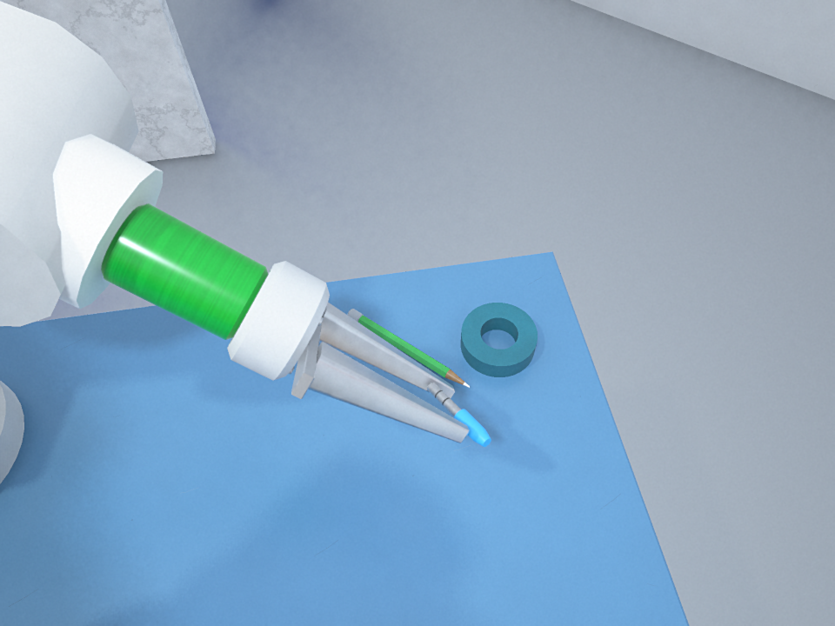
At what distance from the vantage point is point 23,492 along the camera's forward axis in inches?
19.03

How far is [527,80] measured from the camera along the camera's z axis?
223.2 centimetres

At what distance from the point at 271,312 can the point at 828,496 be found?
1477mm

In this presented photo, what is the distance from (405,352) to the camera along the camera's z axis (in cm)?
54.1

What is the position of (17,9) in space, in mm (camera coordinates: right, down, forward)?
(-194, -147, 305)

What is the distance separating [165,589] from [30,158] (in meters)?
0.31

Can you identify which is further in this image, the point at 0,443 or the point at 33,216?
the point at 0,443

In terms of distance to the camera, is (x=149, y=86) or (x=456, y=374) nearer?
(x=456, y=374)

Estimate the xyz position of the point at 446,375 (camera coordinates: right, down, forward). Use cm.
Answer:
(2.4, 5.2, 52.5)

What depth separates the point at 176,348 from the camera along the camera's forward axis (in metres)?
0.56

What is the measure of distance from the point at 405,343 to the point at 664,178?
1651 mm

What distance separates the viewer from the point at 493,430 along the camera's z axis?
1.651ft

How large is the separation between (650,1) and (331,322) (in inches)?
95.79

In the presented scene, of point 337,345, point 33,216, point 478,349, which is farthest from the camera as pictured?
point 478,349

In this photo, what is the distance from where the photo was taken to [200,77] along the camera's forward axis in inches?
90.01

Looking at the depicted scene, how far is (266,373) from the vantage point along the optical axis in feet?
1.11

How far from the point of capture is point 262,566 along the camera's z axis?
448 mm
